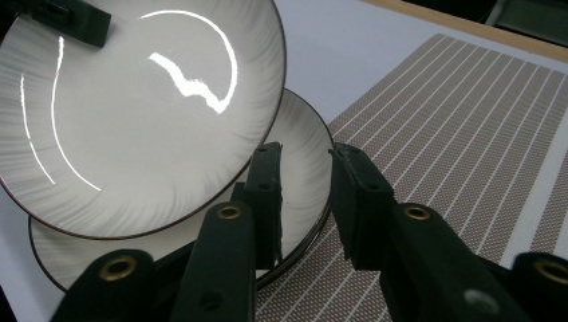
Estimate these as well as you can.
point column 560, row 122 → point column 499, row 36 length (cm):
19.7
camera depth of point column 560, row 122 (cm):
25.5
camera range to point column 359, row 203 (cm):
7.5
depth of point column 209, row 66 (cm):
18.5
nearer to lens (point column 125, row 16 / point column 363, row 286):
point column 363, row 286
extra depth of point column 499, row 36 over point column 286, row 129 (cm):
17.3
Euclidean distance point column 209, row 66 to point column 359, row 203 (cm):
14.7
